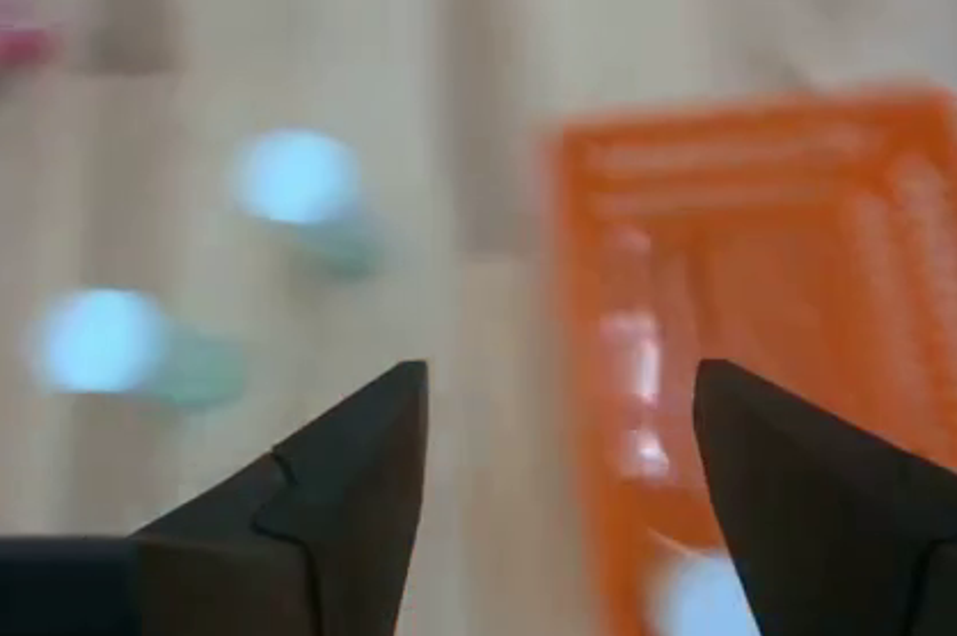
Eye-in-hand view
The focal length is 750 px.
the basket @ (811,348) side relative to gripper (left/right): Right.
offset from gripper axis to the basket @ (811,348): 0.090 m right / 0.052 m down.
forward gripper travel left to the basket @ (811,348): 0.112 m.
